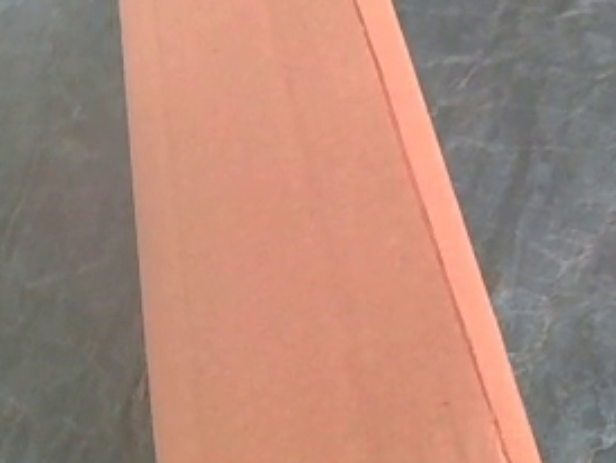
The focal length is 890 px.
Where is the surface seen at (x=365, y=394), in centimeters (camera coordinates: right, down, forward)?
(0.5, 1.5, 7.9)

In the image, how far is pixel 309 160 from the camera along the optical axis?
0.310 ft

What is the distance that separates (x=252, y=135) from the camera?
0.10m

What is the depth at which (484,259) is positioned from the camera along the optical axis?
0.27 metres

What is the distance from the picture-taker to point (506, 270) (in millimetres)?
263

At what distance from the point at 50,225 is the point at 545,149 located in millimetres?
160

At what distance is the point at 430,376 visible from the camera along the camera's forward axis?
7.7 cm

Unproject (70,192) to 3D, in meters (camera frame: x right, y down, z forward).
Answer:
(-0.076, -0.013, 0.290)

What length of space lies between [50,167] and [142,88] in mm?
182

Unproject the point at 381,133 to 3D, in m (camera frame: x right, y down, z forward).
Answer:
(0.007, -0.010, 0.089)

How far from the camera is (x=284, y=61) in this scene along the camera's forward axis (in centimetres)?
10.3

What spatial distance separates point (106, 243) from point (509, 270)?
0.12 meters

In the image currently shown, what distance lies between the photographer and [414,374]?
7.8cm

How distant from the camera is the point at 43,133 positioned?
0.995 feet

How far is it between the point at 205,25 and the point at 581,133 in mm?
201

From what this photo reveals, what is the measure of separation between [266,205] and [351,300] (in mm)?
18

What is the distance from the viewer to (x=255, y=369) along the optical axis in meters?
0.09

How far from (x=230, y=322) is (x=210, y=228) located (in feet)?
0.04
